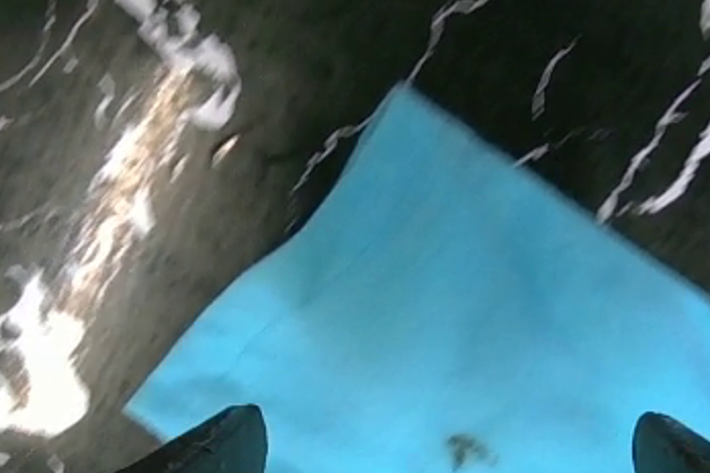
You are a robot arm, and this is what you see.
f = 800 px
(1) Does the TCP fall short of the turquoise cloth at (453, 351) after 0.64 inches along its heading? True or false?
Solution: True
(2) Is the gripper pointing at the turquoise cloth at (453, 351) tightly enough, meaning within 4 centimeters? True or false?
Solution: True
